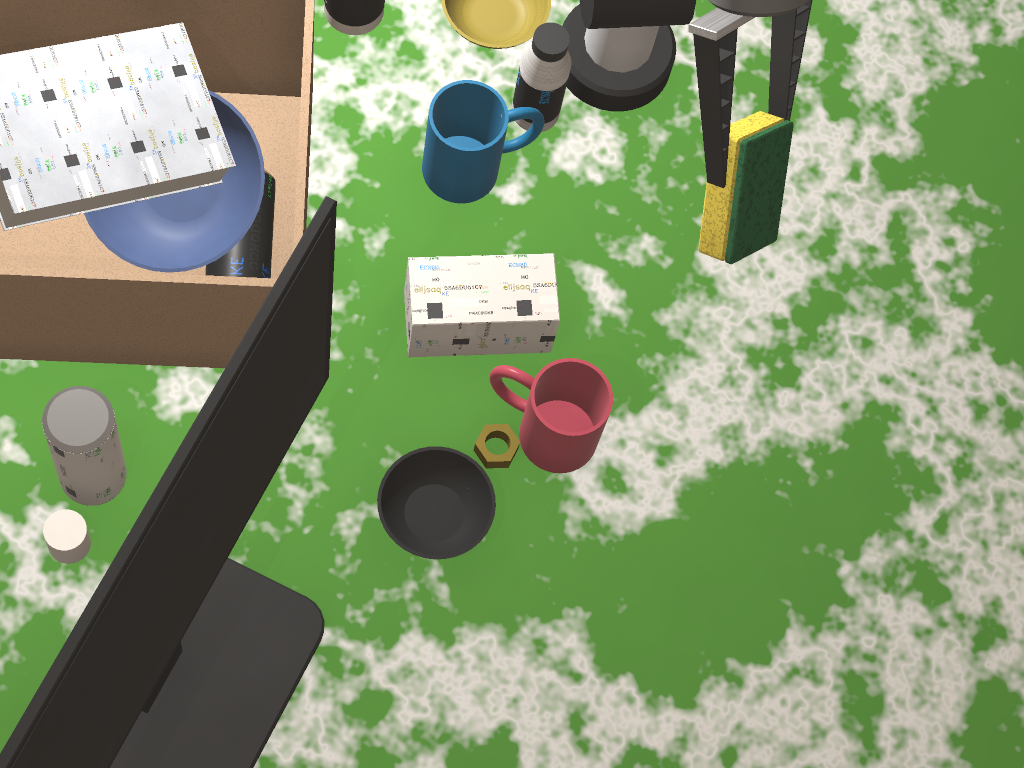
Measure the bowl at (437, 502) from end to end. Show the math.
Actual size ≈ 9.4 cm
Endpoints: (377, 502), (495, 502)
Size in pixels = 495 − 377 = 118 px
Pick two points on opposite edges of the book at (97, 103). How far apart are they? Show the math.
Actual size ≈ 12.9 cm
Endpoints: (84, 40), (120, 204)
Size in pixels = √((120 − 84)² + (204 − 40)²) = 168 px
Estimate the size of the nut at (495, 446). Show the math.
Actual size ≈ 3.6 cm
Endpoints: (474, 446), (518, 446)
Size in pixels = 518 − 474 = 44 px
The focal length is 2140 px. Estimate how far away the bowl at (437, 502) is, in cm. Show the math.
Distance = focal length × actual size / size in pixels = 2140 × 9.4 / 118 = 170.5 cm
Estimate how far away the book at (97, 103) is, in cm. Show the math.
Distance = focal length × actual size / size in pixels = 2140 × 12.9 / 168 = 164.3 cm
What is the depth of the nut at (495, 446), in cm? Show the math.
Distance = focal length × actual size / size in pixels = 2140 × 3.6 / 44 = 175.1 cm
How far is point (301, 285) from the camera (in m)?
1.384
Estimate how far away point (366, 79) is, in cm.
186.3
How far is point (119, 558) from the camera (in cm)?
127.0
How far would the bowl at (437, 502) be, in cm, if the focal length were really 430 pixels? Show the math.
Distance = focal length × actual size / size in pixels = 430 × 9.4 / 118 = 34.3 cm
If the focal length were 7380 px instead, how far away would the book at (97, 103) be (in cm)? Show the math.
Distance = focal length × actual size / size in pixels = 7380 × 12.9 / 168 = 566.7 cm
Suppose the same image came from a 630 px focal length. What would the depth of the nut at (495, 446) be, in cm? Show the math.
Distance = focal length × actual size / size in pixels = 630 × 3.6 / 44 = 51.5 cm
